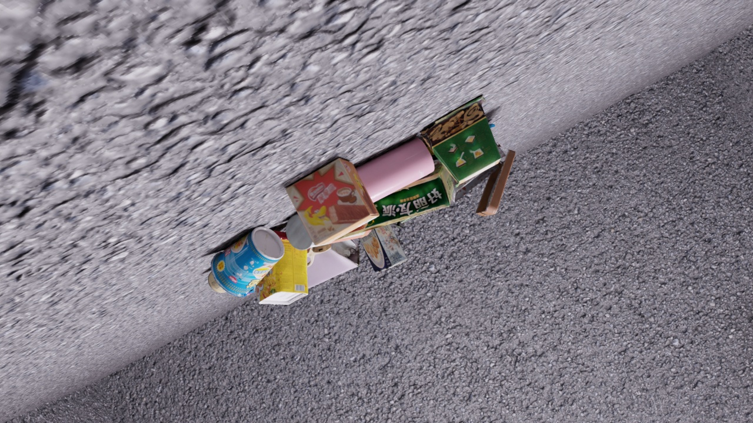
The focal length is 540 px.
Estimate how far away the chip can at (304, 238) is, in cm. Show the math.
Edges: (285, 226), (363, 236)
True size across the view ≈ 16.2 cm
Size in the image = sqrt((363 - 285)^2 + (236 - 226)^2) = 79 px
Distance = focal length * true size / size in the image = 540 * 16.2 / 79 = 110.7 cm
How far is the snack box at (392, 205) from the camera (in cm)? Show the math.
Edges: (341, 238), (448, 171)
True size across the view ≈ 23.2 cm
Size in the image = sqrt((448 - 341)^2 + (238 - 171)^2) = 126 px
Distance = focal length * true size / size in the image = 540 * 23.2 / 126 = 99.4 cm
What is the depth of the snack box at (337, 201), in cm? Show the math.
Edges: (299, 217), (362, 182)
True size across the view ≈ 10.6 cm
Size in the image = sqrt((362 - 299)^2 + (217 - 182)^2) = 72 px
Distance = focal length * true size / size in the image = 540 * 10.6 / 72 = 79.5 cm
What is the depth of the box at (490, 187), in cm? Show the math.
Edges: (509, 149), (487, 215)
True size across the view ≈ 14.7 cm
Size in the image = sqrt((509 - 487)^2 + (215 - 149)^2) = 70 px
Distance = focal length * true size / size in the image = 540 * 14.7 / 70 = 113.4 cm
